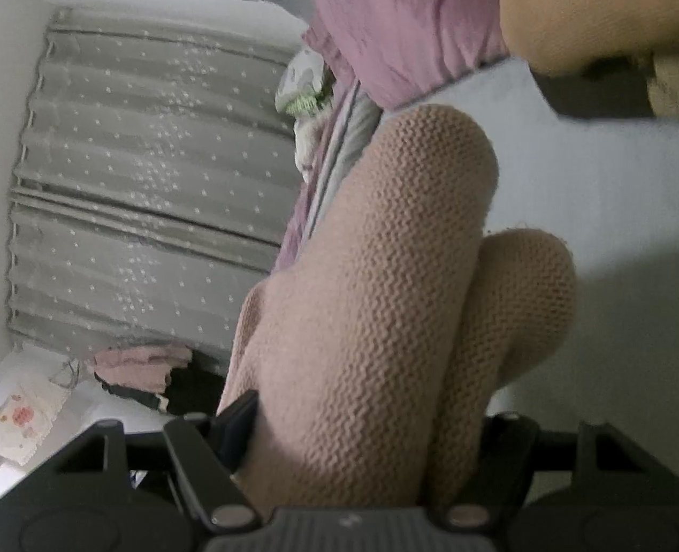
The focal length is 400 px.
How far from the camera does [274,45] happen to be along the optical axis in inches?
90.20

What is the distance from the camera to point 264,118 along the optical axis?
8.035 ft

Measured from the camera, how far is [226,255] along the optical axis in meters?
2.681

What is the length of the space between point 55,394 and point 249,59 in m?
2.784

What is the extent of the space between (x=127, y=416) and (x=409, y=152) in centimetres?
328.1

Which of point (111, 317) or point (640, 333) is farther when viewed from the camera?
point (111, 317)

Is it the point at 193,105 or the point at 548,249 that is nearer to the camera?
the point at 548,249

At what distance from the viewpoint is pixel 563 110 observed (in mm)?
286

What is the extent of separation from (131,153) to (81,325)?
57.53 inches

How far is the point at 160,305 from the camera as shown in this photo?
2.774 metres

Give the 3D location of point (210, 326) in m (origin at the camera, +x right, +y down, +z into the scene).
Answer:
(-0.963, 0.365, 2.857)

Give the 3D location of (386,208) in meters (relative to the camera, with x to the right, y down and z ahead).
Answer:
(0.011, -0.015, 0.089)

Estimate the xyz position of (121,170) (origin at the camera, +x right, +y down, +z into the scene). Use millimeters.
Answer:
(-1516, -758, 2422)

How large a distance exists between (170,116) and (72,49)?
1057 mm

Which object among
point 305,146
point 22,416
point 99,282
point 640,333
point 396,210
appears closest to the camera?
point 396,210

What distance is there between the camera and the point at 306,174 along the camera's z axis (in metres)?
1.270

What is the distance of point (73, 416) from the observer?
2.419 meters

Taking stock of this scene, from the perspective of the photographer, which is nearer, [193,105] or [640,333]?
[640,333]

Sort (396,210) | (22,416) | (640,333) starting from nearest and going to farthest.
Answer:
(396,210) → (640,333) → (22,416)

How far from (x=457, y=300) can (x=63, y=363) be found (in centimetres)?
366.7

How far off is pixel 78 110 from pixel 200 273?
61.36 inches

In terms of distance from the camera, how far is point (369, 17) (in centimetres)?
51.2

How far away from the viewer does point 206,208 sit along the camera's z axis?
257.3cm
